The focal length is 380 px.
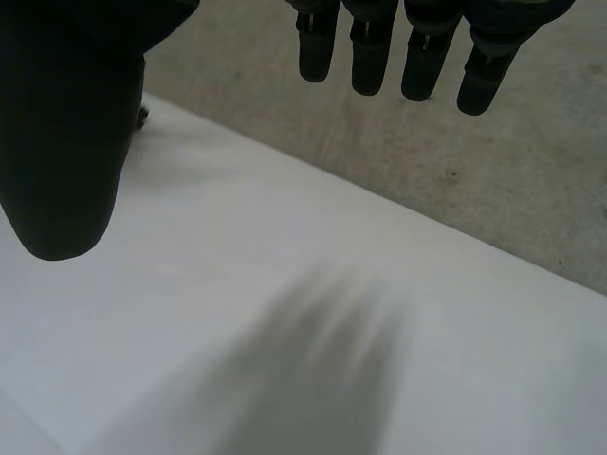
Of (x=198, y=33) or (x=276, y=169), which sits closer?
(x=276, y=169)

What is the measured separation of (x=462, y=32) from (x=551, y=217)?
0.942ft

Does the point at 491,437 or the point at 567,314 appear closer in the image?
the point at 491,437

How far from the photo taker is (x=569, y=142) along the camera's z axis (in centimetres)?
49.1

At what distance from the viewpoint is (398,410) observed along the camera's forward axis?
220mm

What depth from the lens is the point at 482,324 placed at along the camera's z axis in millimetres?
337

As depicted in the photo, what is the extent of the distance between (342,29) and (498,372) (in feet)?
1.709

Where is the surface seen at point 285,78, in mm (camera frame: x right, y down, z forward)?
(-26, -255, 650)

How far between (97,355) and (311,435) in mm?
124

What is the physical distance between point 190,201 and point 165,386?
0.684 feet

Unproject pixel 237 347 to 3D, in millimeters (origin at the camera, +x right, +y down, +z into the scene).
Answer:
(-40, 78, 237)

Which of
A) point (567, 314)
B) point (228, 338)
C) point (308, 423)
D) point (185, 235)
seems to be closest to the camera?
point (308, 423)

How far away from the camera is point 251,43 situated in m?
0.661

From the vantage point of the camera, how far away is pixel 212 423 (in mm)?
190

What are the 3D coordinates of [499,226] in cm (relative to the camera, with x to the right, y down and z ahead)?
(29.8, 0.3, 55.7)

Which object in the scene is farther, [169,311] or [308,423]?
[169,311]

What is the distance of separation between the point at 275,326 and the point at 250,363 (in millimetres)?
39

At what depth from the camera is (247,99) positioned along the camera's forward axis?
27.41 inches

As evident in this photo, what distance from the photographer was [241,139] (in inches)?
26.34

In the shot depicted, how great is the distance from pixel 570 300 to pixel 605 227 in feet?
0.411

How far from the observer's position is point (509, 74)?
501 mm

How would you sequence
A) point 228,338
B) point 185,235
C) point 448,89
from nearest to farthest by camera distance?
point 228,338
point 185,235
point 448,89

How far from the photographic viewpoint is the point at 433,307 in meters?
0.340
